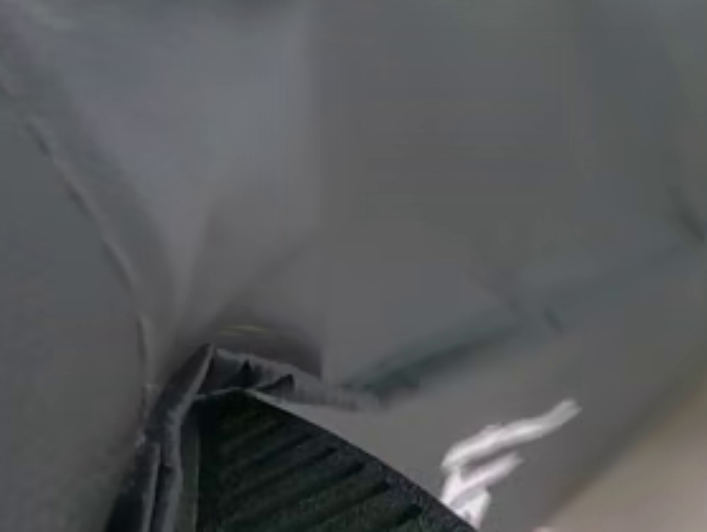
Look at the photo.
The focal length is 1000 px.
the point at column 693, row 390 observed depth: 39 cm
